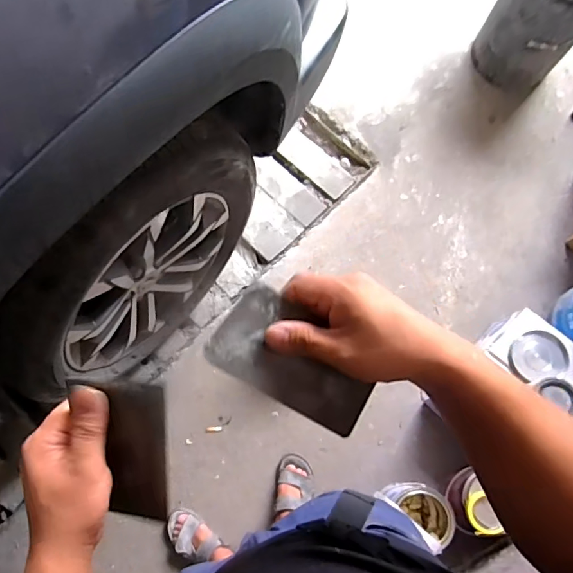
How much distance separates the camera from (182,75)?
633 millimetres

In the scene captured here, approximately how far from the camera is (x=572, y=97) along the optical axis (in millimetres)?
1845

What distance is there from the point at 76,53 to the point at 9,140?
0.793 feet

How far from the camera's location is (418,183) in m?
1.678

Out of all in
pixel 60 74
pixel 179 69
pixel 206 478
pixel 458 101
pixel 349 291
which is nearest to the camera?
pixel 349 291

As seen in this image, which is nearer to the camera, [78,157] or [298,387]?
[298,387]

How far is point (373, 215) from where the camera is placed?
1600 mm

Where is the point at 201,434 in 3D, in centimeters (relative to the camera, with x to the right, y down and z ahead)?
(-25.1, 43.6, 126.0)

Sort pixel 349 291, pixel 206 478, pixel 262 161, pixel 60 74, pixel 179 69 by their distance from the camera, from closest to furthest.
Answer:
pixel 349 291 < pixel 179 69 < pixel 60 74 < pixel 206 478 < pixel 262 161

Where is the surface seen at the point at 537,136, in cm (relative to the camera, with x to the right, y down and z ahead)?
(81.4, -46.9, 179.6)

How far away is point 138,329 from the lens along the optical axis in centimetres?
116.3

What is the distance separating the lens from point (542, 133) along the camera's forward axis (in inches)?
70.88

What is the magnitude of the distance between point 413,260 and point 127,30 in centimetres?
102.2

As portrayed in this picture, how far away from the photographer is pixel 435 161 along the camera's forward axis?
1.726 metres

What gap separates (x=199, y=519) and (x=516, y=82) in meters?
1.764

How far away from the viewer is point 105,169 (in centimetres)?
59.4

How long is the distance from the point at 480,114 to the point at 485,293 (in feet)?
2.155

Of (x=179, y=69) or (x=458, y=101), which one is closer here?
(x=179, y=69)

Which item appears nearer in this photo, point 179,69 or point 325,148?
point 179,69

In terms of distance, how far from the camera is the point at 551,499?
0.325 m

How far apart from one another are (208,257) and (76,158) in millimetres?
713

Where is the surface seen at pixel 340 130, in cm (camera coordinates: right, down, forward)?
(16.1, -50.4, 172.6)

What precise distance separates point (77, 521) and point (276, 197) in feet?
4.594
